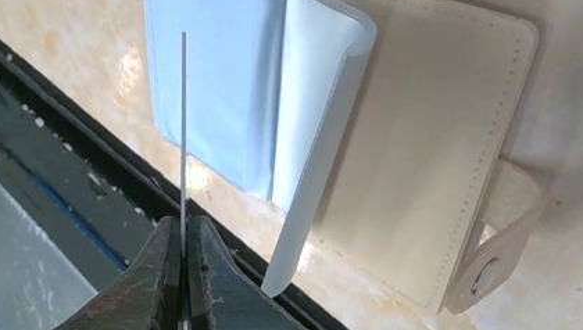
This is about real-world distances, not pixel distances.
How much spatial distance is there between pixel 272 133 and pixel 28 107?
0.788ft

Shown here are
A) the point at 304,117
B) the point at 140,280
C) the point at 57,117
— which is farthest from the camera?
the point at 57,117

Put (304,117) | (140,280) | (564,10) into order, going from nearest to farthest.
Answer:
(140,280) < (564,10) < (304,117)

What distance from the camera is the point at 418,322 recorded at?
228 millimetres

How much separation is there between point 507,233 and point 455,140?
1.13 inches

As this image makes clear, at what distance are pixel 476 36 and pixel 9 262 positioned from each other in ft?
1.776

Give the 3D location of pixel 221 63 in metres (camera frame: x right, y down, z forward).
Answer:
(-0.027, -0.038, 0.221)

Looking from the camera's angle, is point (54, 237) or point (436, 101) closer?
point (436, 101)

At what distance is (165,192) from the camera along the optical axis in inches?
12.65

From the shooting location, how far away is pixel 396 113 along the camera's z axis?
0.189 metres

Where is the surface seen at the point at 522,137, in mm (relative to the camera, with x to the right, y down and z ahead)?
(60, -7, 169)

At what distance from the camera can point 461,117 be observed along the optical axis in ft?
0.572

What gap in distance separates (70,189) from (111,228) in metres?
0.048

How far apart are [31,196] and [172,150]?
207mm

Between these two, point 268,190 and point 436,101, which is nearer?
point 436,101

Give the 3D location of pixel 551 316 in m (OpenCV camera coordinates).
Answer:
(0.075, 0.044, 0.189)

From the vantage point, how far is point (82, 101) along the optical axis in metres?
0.331

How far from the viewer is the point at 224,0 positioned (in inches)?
8.10

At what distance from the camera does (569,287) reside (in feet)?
0.593

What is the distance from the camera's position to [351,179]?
0.705 feet

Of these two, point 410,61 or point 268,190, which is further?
point 268,190

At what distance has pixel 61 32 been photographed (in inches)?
12.32

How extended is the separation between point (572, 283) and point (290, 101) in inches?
3.86
